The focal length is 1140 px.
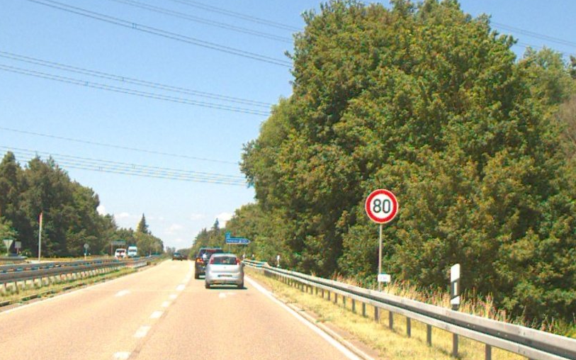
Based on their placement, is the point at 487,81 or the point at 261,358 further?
the point at 487,81

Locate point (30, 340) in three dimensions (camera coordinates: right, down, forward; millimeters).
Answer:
(-4417, 2617, 19369)

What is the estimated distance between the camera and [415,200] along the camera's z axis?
36.7m

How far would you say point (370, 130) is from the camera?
4643cm

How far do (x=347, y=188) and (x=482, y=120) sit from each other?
9392 mm

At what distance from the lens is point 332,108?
54089 millimetres

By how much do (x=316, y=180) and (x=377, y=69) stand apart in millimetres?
6013

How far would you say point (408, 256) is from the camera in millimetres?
37110

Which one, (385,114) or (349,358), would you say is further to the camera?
(385,114)

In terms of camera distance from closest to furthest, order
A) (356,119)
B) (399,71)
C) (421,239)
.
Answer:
1. (421,239)
2. (399,71)
3. (356,119)

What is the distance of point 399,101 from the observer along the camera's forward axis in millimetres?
43506

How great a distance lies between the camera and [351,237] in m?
45.4

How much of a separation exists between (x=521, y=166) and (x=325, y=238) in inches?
514

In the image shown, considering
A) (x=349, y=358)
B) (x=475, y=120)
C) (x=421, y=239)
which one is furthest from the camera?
(x=475, y=120)

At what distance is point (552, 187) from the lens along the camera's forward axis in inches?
1793

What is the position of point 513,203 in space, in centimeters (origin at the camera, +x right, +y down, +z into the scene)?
(873, 87, 4481)

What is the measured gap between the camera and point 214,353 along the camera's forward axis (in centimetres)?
1763

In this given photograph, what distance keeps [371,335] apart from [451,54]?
24.4 m

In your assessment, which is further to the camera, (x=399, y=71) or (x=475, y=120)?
(x=399, y=71)

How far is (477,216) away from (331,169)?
49.0ft

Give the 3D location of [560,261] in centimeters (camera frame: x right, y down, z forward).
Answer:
(999, 289, 4240)

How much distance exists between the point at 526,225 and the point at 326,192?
11.0 m

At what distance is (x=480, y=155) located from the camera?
42.5 m
